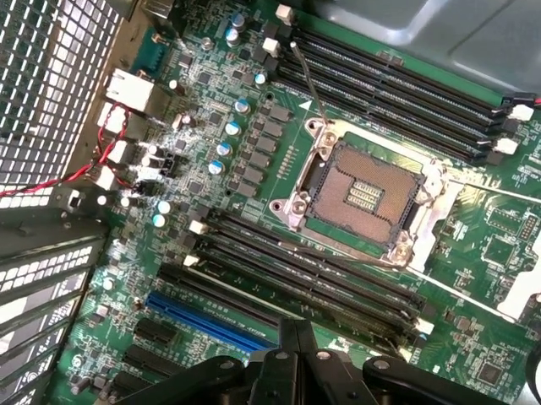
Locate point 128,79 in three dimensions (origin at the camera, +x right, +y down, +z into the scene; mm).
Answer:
(-79, -71, 185)

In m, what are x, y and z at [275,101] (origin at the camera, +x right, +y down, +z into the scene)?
(0.004, -0.067, 0.211)

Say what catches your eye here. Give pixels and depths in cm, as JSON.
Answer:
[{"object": "open processor socket", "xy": [360, 193], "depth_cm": 21.0}]

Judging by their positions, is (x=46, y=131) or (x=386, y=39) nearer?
(x=46, y=131)

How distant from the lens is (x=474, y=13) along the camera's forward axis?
15.2cm

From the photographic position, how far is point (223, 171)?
21.2 centimetres

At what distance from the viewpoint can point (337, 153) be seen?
208mm

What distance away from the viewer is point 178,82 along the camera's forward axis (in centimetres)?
21.3

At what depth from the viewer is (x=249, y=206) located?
0.705ft

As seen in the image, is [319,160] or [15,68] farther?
[319,160]

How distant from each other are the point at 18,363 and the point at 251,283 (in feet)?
0.456

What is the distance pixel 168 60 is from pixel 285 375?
0.199 metres

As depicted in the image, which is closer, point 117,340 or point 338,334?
point 338,334

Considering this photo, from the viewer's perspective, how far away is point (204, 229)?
0.661ft

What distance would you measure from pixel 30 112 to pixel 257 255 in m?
0.141

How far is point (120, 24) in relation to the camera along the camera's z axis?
177 mm

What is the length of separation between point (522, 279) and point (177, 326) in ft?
0.657

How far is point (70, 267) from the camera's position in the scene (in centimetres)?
19.5
